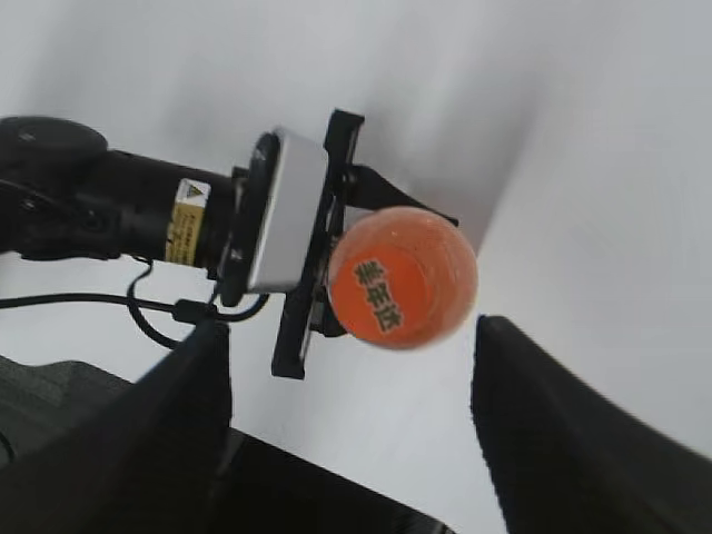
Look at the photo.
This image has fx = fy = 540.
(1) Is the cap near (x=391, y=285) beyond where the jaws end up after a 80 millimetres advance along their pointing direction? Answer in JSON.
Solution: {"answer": false}
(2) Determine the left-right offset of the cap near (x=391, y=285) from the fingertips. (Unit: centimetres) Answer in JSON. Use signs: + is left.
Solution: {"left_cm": -1.2}
